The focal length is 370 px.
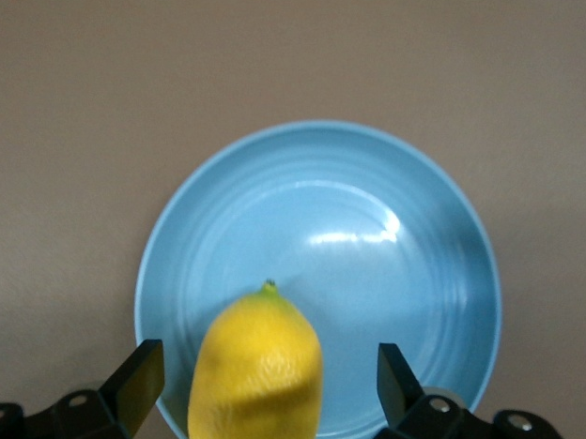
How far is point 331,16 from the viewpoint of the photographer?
23.8 cm

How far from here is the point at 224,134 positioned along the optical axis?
21.9 centimetres

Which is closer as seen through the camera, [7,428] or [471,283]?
[7,428]

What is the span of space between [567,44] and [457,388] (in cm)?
25.5

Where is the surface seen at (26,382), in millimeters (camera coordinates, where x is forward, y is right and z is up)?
(188, -139, -85)

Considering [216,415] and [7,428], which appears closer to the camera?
[7,428]

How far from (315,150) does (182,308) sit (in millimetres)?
113

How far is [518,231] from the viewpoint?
24.0cm

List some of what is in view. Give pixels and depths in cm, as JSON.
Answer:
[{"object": "blue plate", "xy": [366, 228], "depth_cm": 21.8}, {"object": "lemon", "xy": [258, 369], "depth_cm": 14.6}]

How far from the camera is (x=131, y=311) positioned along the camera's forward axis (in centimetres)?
20.0

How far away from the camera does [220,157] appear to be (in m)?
0.187

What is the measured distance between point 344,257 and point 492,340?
0.092 metres

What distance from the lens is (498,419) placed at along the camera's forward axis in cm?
9.6

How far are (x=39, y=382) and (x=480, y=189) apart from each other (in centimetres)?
28.2

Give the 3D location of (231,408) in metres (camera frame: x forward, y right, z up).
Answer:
(0.142, -0.024, -0.074)

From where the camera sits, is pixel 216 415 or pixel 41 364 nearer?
pixel 216 415

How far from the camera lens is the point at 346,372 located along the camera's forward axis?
0.206 m

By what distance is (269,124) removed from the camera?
0.224 metres
